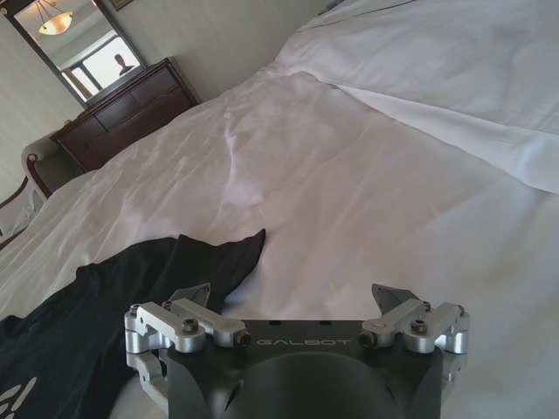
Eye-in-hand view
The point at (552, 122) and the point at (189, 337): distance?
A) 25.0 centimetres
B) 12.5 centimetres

A

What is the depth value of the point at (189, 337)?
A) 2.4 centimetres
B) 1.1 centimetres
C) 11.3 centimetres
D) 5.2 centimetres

C

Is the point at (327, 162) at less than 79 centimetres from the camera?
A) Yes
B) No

A

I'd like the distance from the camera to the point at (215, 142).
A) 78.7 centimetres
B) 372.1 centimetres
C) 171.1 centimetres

A

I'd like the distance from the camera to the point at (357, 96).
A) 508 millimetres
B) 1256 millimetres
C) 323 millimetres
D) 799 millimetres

A

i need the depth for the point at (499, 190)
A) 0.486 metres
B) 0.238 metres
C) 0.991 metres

B

